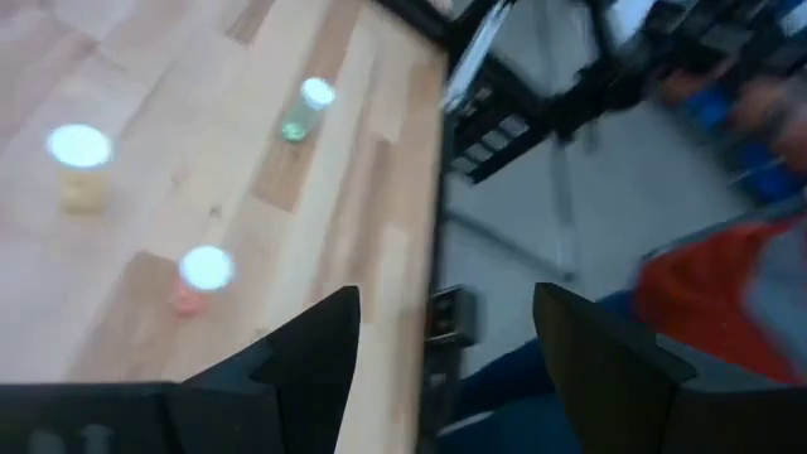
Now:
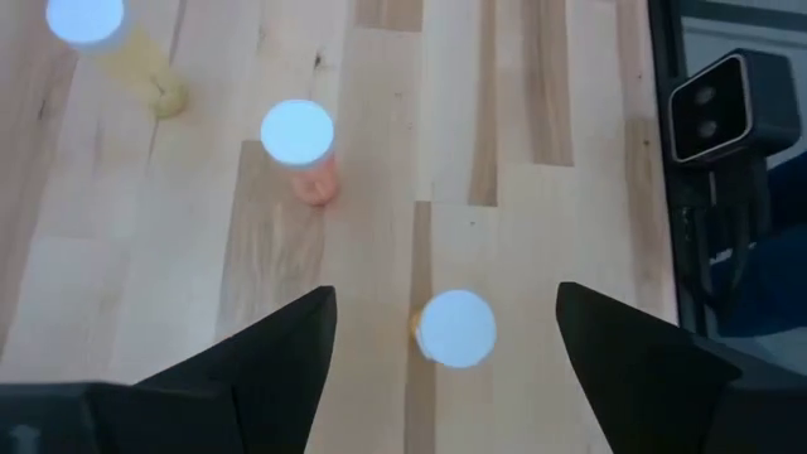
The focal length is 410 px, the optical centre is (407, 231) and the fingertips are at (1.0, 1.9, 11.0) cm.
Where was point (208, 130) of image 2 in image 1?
[108, 234]
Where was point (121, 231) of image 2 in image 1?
out of view
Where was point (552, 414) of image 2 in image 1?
out of view
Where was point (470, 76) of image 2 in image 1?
[316, 253]
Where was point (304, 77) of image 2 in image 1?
[200, 221]
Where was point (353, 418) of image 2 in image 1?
out of view
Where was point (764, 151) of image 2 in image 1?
[461, 345]
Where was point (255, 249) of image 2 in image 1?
[116, 336]
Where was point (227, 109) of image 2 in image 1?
[131, 223]
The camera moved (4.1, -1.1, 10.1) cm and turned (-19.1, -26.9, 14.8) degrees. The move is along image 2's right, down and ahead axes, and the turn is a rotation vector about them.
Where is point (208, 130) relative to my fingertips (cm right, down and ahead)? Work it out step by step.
Match in image 1: (108, 234)
Lens distortion: small
Without the rotation = (108, 234) rotated by (19.1, 26.9, -14.8) degrees = (328, 148)
Disparity in x = 328 - 208 = 120 px
Pixels from centre = 328 - 407 = -79 px
Depth = (focal length * move right - pixels from centre * move ahead) / disparity = (410 * 4.1 - (-79) * 10.1) / 120 = (1681 - (-797.9)) / 120 = 2478.9 / 120 = 20.7 cm
Right of the camera = (x - centre x) * depth / focal length = (208 - 407) * 20.7 / 410 = -10.0 cm
Down from the camera = (y - centre y) * depth / focal length = (130 - 231) * 20.7 / 410 = -5.1 cm
Offset = (right, down, depth) - fingertips = (-10.0, -5.1, 20.7) - (1.0, 1.9, 11.0) = (-11.0, -7.0, 9.7) cm
Would the fingertips close on that exact spot? no
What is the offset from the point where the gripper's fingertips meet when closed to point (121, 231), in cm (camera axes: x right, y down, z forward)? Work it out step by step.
Match in image 1: out of view, so can't triangulate
Estimated depth: about 19.4 cm
Right of the camera: about -13.7 cm
Down from the camera: about 0.0 cm
Offset = (right, down, depth) - fingertips = (-13.7, 0.0, 19.4) - (1.0, 1.9, 11.0) = (-14.7, -1.9, 8.4) cm
Would the fingertips close on that exact spot? no
